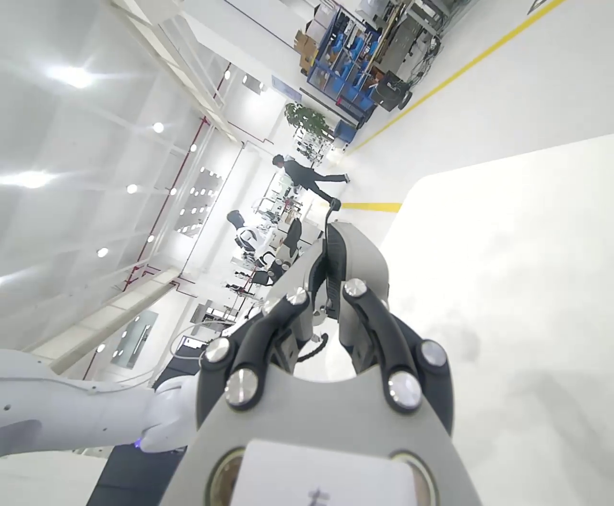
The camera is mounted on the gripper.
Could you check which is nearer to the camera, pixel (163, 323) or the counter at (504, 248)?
counter at (504, 248)
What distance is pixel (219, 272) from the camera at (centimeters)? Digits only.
695.2
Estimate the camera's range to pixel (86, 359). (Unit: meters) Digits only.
5.208
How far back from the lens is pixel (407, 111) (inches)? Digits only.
114.0
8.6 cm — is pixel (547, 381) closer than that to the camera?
no
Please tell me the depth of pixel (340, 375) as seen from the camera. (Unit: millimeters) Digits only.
501
